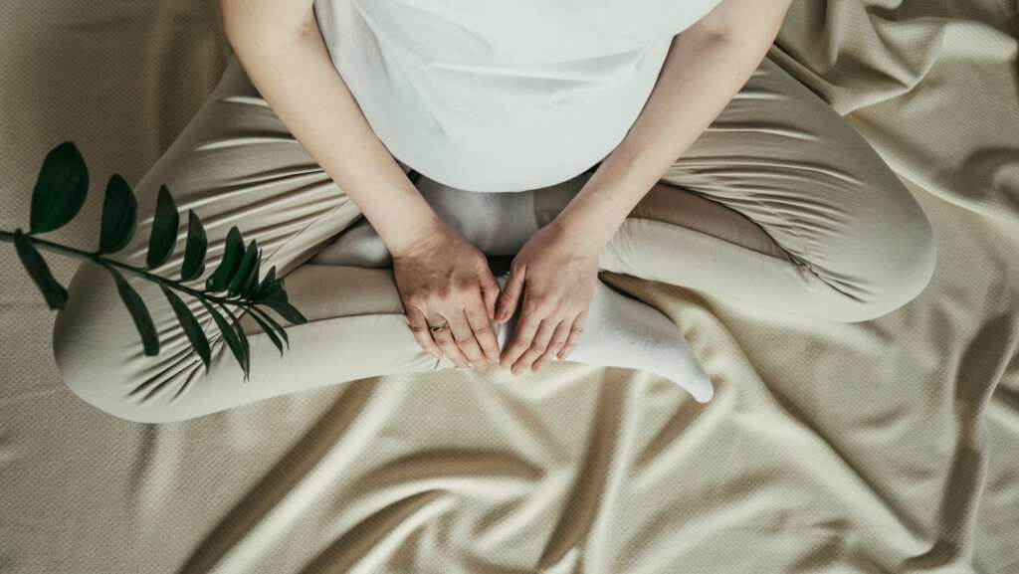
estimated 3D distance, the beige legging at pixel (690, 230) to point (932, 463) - 385 mm.
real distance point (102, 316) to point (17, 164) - 295 mm.
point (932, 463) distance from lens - 1104 mm.
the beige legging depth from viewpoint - 1018 mm.
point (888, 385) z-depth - 1127 mm.
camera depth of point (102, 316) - 887 mm.
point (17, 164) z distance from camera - 1075 mm.
